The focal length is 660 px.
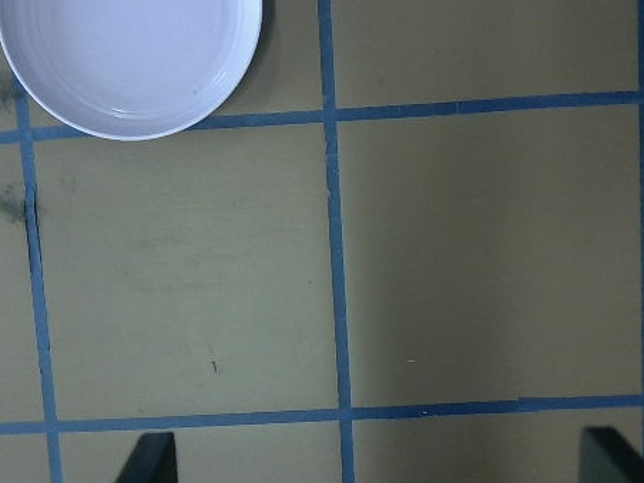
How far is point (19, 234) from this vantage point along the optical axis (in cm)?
53.1

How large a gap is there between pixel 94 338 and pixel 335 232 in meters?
0.21

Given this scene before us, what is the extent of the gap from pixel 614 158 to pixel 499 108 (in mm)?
97

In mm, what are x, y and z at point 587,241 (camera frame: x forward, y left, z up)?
(514, -207, 0)

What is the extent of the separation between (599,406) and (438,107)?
0.27 m

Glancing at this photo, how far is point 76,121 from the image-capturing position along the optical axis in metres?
0.49

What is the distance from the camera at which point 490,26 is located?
1.618 ft

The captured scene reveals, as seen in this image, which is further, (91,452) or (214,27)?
(91,452)

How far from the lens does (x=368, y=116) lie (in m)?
0.51

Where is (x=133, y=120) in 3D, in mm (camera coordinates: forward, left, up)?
(504, 145, 93)

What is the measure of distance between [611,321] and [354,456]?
23.3cm

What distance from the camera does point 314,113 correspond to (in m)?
0.51

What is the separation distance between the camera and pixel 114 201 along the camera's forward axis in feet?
1.72

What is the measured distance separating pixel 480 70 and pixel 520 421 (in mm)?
280

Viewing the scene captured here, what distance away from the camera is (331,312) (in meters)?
0.53

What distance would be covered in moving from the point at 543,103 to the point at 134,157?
0.32 m

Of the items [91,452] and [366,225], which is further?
[91,452]

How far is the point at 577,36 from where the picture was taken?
49.2 centimetres

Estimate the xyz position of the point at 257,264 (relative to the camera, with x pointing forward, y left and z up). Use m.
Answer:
(0.527, 0.052, -0.018)

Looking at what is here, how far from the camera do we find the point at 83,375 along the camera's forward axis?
1.791 feet
